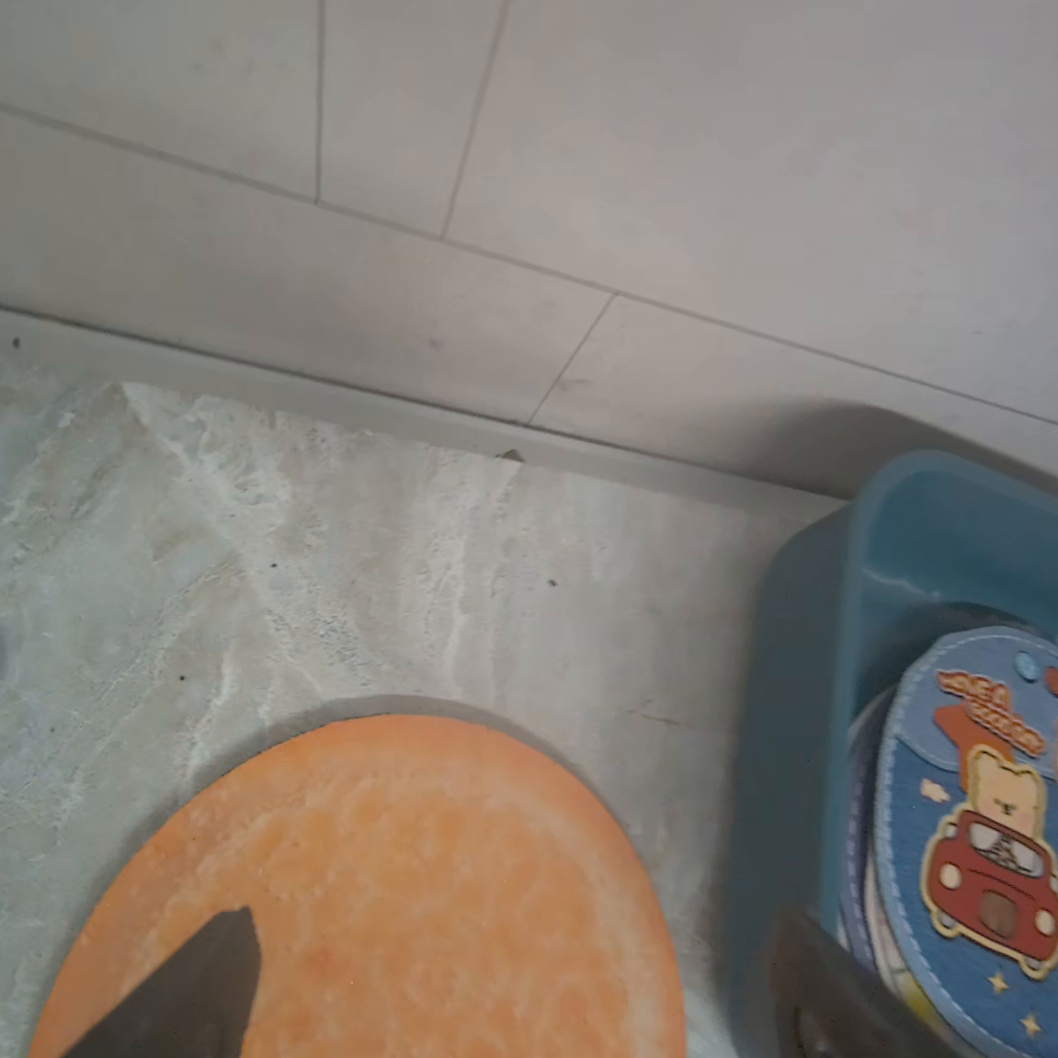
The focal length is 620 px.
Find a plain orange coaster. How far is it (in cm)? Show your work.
Location: (404, 858)
Opposite edges: (95, 908), (660, 908)
Apparent span = 660 - 95 = 565 px
Real span ≈ 19.2 cm
Distance from the camera = focal length * real span / apparent span = 620 * 19.2 / 565 = 21.1 cm
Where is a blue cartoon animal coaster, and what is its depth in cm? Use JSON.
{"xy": [1016, 842], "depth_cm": 26.8}
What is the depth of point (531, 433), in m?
0.261
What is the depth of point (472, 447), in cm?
25.0
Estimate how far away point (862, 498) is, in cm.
21.8
